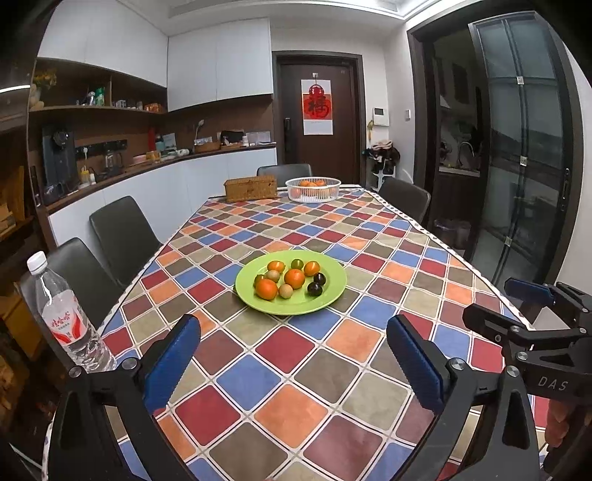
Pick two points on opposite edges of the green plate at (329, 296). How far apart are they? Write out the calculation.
True span ≈ 21.5 cm
Edge pixels: (234, 282), (346, 282)
Span in pixels = 346 - 234 = 112 px
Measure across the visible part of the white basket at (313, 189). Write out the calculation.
True span ≈ 23.4 cm
Edge pixels: (286, 189), (339, 189)
Span in pixels = 339 - 286 = 53 px
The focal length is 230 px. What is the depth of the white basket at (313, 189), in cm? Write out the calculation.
Distance from the camera = focal length · true span / span in pixels = 230 · 23.4 / 53 = 101.5 cm
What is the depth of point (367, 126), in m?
2.072
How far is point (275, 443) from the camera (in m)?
0.183
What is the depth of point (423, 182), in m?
1.769
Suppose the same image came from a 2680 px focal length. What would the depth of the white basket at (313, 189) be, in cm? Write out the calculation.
Distance from the camera = focal length · true span / span in pixels = 2680 · 23.4 / 53 = 1183.2 cm
